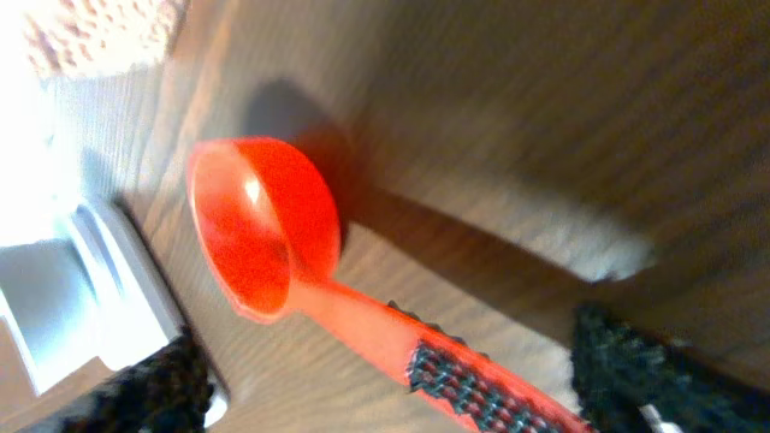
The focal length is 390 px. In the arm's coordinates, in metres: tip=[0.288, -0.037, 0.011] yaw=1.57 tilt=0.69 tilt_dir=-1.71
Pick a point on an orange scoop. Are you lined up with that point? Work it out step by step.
Orange scoop: pixel (292, 259)
Spot straight below the gripper: (448, 302)
Error right in the picture ≈ -0.041 m
Error up in the picture ≈ 0.011 m
Picture right, in the arm's axes = (cos(yaw), sin(yaw)) = (cos(1.57), sin(1.57)) = (0.001, 1.000)
Picture up, in the arm's axes = (-sin(yaw), cos(yaw)) = (-1.000, 0.001)
Move = error right · picture right + error up · picture up = -0.041 · (0.001, 1.000) + 0.011 · (-1.000, 0.001) = (-0.011, -0.041) m
New position = tip + move = (0.288, -0.037) + (-0.011, -0.041) = (0.277, -0.078) m
Distance to move = √((-0.011)² + (-0.041)²) = 0.042 m
Lined up (within 0.02 m)? 0.042 ≥ 0.02, so no
